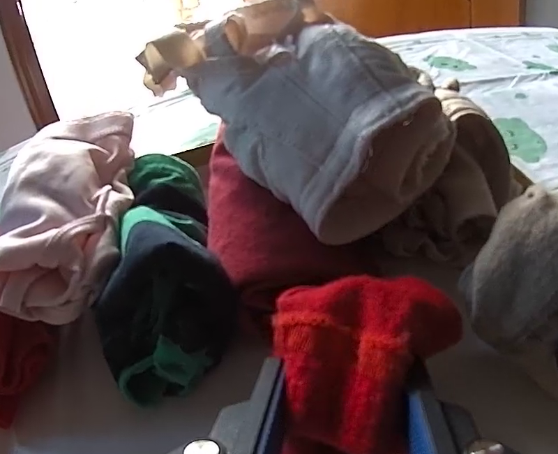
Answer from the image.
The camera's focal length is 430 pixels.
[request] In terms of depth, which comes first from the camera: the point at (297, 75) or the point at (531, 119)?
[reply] the point at (297, 75)
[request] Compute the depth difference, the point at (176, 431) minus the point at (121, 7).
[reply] -217.5 cm
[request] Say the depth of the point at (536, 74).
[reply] 36.0 cm
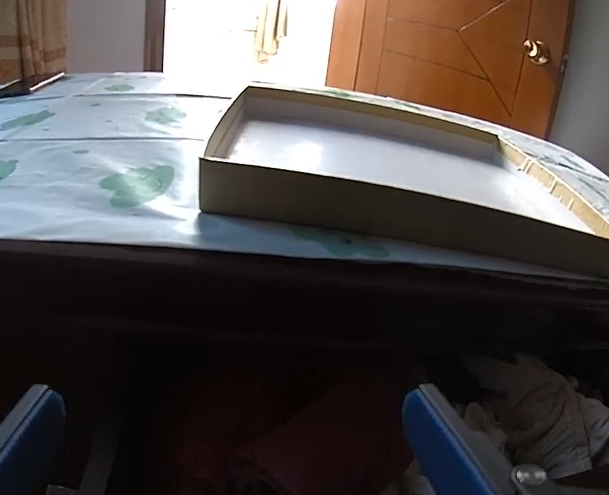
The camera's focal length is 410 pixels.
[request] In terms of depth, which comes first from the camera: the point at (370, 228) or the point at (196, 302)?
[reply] the point at (196, 302)
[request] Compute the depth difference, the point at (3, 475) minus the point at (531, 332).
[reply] -16.5 cm
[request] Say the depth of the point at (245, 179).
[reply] 19.5 cm
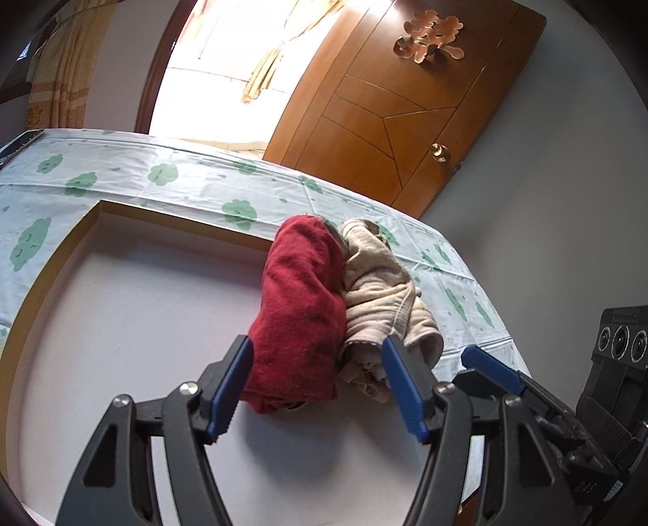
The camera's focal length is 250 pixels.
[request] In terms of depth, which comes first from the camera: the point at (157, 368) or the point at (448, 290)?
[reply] the point at (157, 368)
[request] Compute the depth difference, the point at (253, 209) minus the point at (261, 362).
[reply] 17.1 cm
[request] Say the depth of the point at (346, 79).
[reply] 82.6 cm
